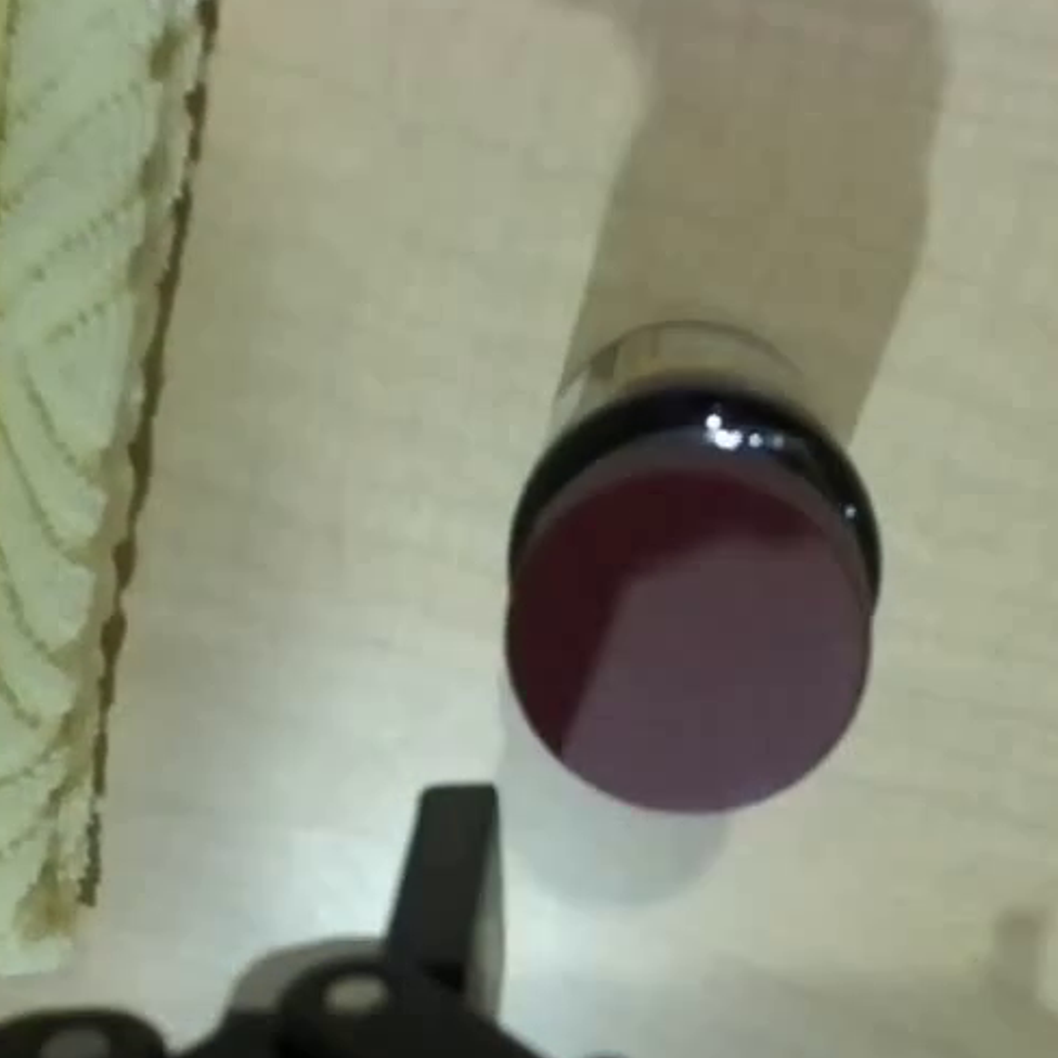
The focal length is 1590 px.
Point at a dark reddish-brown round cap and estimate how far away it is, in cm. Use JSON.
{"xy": [692, 579], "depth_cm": 16.5}
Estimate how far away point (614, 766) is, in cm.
17.3
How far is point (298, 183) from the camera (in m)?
0.243
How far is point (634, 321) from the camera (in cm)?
25.0
